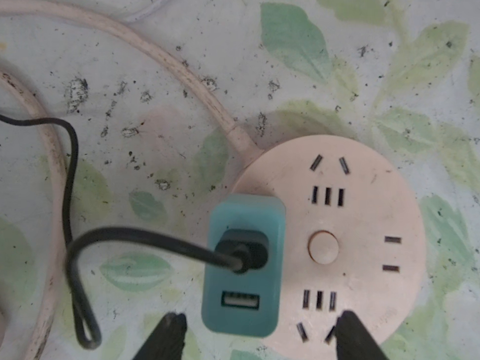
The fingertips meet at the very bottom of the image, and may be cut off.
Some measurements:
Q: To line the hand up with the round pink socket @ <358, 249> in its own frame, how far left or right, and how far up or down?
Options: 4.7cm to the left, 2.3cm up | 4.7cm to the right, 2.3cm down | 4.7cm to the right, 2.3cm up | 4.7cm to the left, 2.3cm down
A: 4.7cm to the right, 2.3cm down
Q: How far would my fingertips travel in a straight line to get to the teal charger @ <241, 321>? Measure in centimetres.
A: 1.6cm
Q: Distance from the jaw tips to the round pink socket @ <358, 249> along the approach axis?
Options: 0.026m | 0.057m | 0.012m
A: 0.057m
